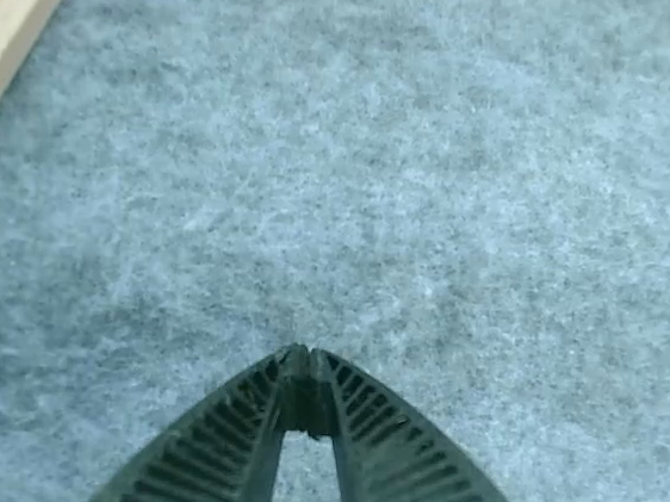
Operator: Find which of point (149,481) and point (633,310) lies farther from the camera.
Robot: point (633,310)
Operator: Depth of point (84,29) from the viewer?
Robot: approx. 0.154 metres
Operator: Give me the depth of point (19,17).
Robot: approx. 0.143 metres
Operator: How far off is point (122,101) from whoever took this picture?
Robot: approx. 0.151 metres
Operator: what depth is point (262,280) at
Robot: approx. 0.145 metres
Operator: How far is point (149,481) located from point (633,310)?
Robot: approx. 0.146 metres
Operator: Find the distance between point (373,233) and the camera.
Robot: approx. 0.154 metres
